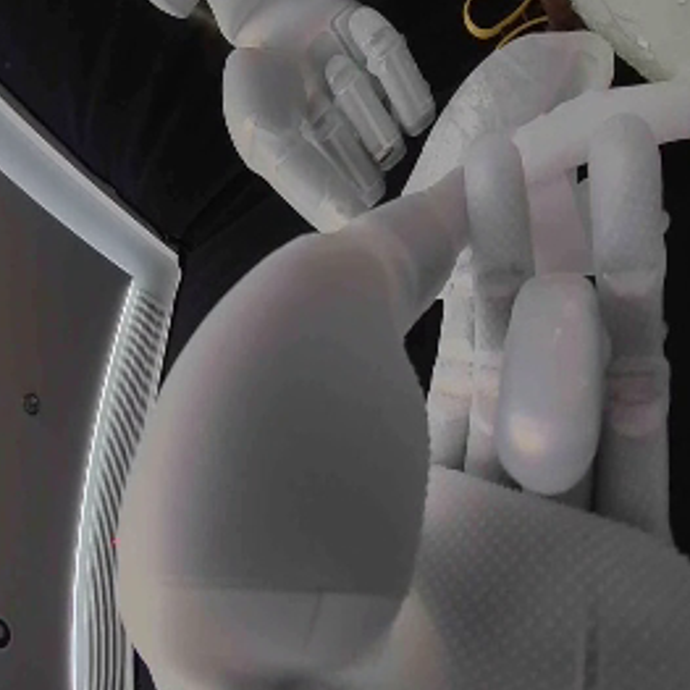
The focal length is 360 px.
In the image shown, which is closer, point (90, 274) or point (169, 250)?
point (90, 274)

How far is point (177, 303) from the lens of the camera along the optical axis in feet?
4.76

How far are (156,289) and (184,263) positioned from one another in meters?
0.17

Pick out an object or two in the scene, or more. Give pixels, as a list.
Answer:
- yellow-handled scissors [499, 11]

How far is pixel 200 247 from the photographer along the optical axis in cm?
145.7

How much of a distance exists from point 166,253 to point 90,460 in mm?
773

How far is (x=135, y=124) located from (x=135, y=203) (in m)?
0.33

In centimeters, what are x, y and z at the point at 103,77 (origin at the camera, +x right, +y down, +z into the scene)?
(-85.0, -69.2, 94.4)

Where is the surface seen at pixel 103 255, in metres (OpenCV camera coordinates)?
(-0.952, -0.255, 1.229)

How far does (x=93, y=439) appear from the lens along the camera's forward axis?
108.6 centimetres

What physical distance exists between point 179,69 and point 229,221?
50.2 cm

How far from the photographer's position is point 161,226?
1.45 metres

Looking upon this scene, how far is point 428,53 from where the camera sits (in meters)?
0.87

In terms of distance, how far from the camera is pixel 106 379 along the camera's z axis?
1.17 m

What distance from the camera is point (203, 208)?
54.40 inches

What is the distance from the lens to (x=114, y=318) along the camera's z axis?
1241 millimetres
